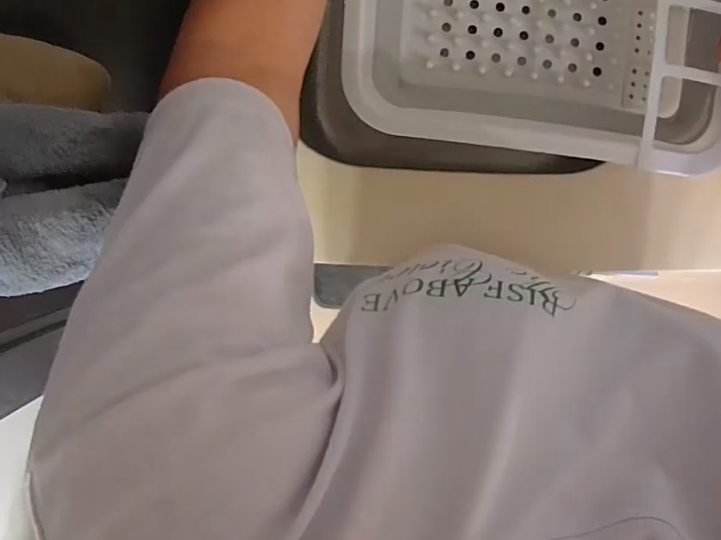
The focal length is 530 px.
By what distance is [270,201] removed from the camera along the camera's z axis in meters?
0.218

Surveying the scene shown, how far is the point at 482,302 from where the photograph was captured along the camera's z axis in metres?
0.222

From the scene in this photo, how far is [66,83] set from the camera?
265 mm

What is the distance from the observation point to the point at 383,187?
1.661ft

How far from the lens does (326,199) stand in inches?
19.70

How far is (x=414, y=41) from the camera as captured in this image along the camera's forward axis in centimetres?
46.2

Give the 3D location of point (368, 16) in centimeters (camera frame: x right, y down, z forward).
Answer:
(0.6, -20.3, 39.3)

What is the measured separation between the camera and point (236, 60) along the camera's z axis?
0.897ft

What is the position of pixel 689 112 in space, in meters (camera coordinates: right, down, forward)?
(0.291, -0.134, 0.390)

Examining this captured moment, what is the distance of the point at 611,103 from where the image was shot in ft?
1.450

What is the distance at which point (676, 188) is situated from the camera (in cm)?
45.4
